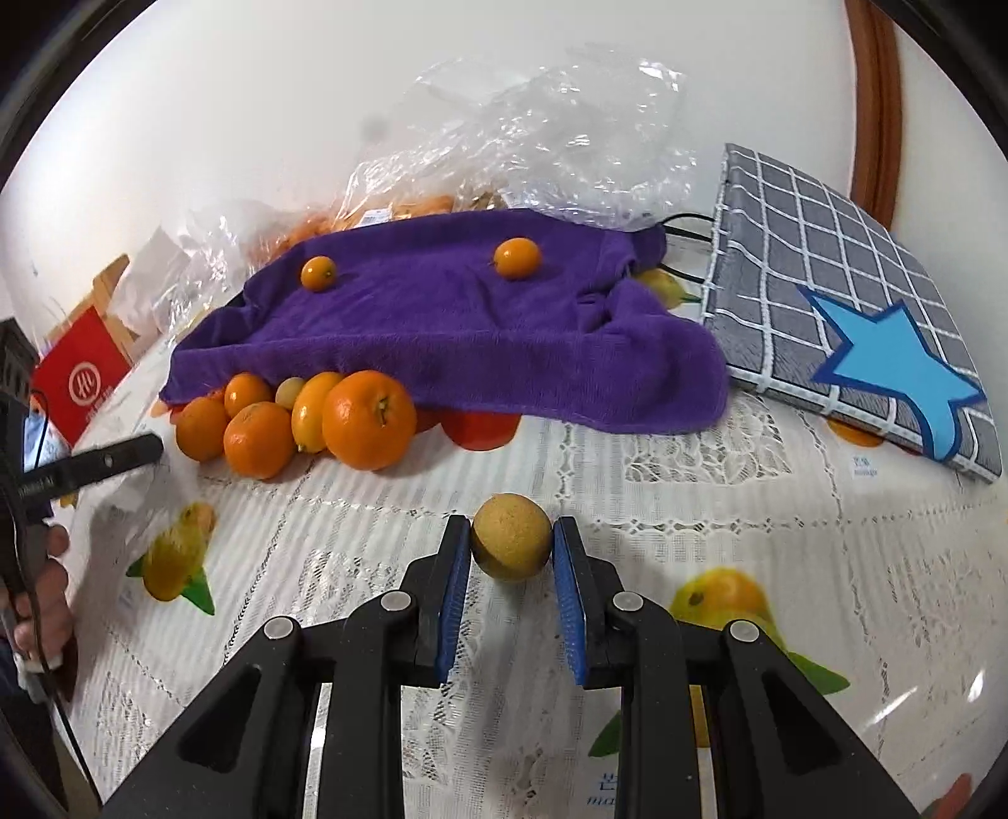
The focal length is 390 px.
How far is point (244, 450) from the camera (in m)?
0.15
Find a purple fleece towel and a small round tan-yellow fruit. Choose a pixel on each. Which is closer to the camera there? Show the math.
Purple fleece towel: pixel (454, 334), depth ≈ 16.6 cm
Small round tan-yellow fruit: pixel (512, 537), depth ≈ 10.8 cm
Compare the depths: 10.8 < 16.6
Answer: small round tan-yellow fruit
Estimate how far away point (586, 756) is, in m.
0.08
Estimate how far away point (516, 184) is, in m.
0.31
